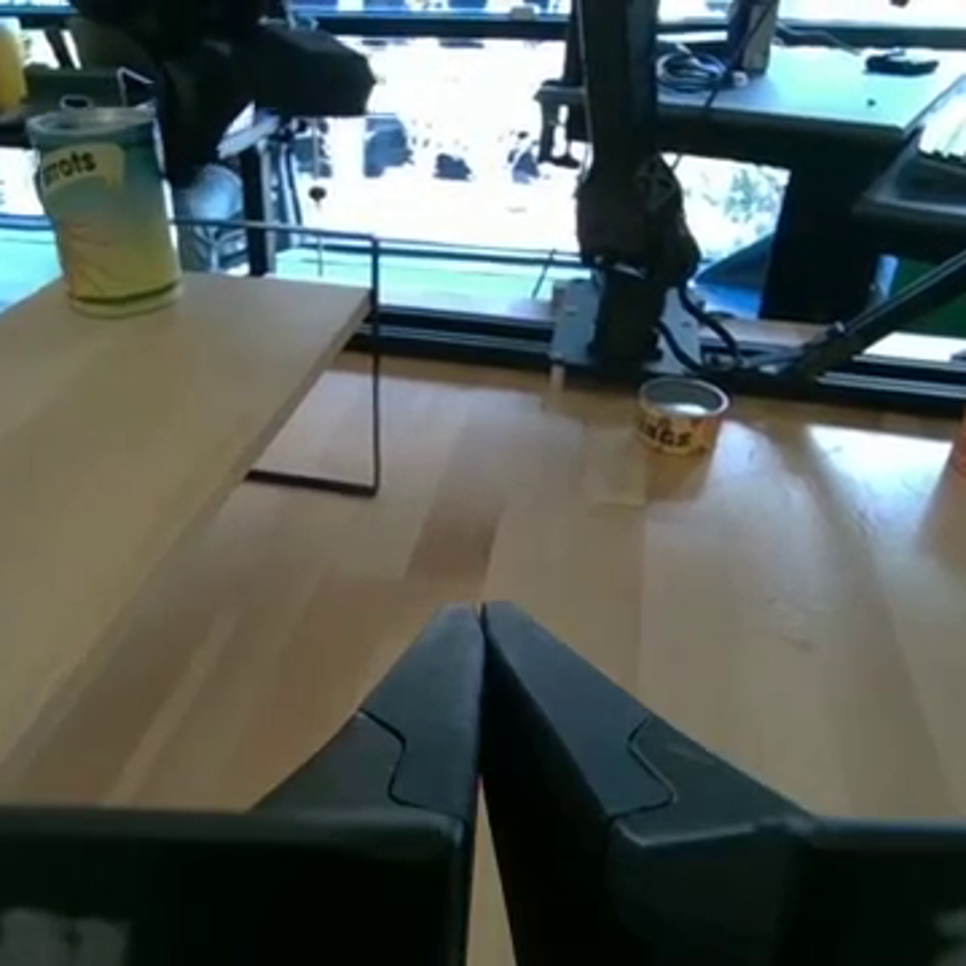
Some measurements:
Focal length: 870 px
to point at the yellow-green can how must the gripper move in left right and up down
[centimeters] Roughly is fine. Use a full sentence. Answer: The planar move that aligns the end effector with the yellow-green can is 16cm to the left and 4cm up.
